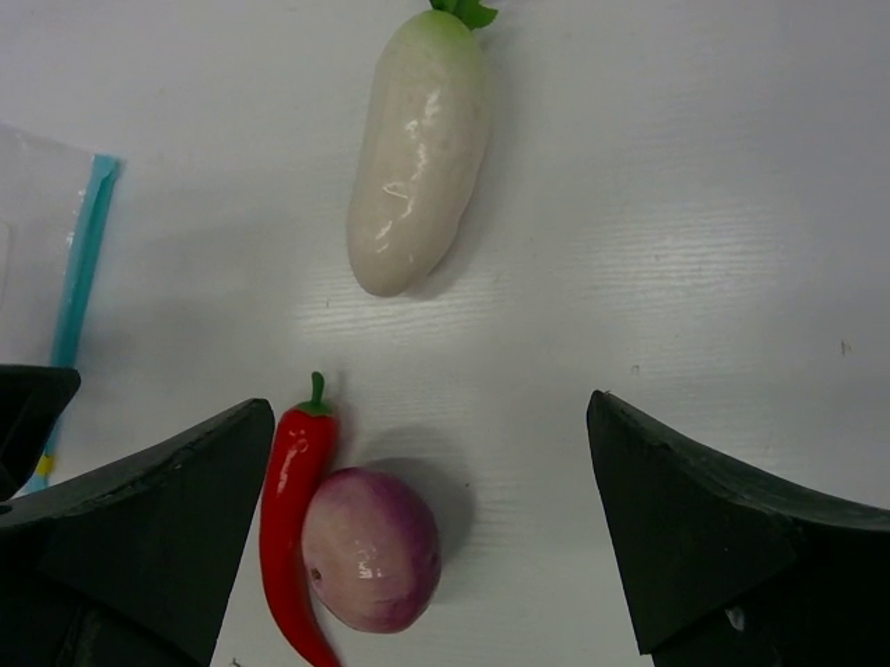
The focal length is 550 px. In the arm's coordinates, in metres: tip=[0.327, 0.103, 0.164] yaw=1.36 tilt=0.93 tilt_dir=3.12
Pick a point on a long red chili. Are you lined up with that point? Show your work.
Long red chili: pixel (303, 445)
Where the gripper would land, going straight down: (505, 382)
Gap right in the picture ≈ -0.101 m
Gap up in the picture ≈ -0.031 m
Picture right, in the arm's axes = (cos(yaw), sin(yaw)) = (cos(1.36), sin(1.36)) = (0.209, 0.978)
Picture up, in the arm's axes = (-sin(yaw), cos(yaw)) = (-0.978, 0.209)
Move = gap right * picture right + gap up * picture up = -0.101 * (0.209, 0.978) + (-0.031) * (-0.978, 0.209) = (0.009, -0.105) m
Target = tip + move = (0.327, 0.103) + (0.009, -0.105) = (0.336, -0.002) m
Length of the move = sqrt(0.009^2 + (-0.105)^2) = 0.105 m
Lined up (within 0.02 m)? 0.105 >= 0.02, so no
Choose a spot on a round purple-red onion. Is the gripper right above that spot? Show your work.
Round purple-red onion: pixel (371, 559)
Where the gripper would land, going straight down: (505, 382)
Gap right in the picture ≈ -0.050 m
Gap up in the picture ≈ -0.072 m
Picture right, in the arm's axes = (cos(yaw), sin(yaw)) = (cos(1.36), sin(1.36)) = (0.209, 0.978)
Picture up, in the arm's axes = (-sin(yaw), cos(yaw)) = (-0.978, 0.209)
Move = gap right * picture right + gap up * picture up = -0.050 * (0.209, 0.978) + (-0.072) * (-0.978, 0.209) = (0.060, -0.064) m
Target = tip + move = (0.327, 0.103) + (0.060, -0.064) = (0.387, 0.039) m
Length of the move = sqrt(0.060^2 + (-0.064)^2) = 0.088 m
Lined up (within 0.02 m)? 0.088 >= 0.02, so no
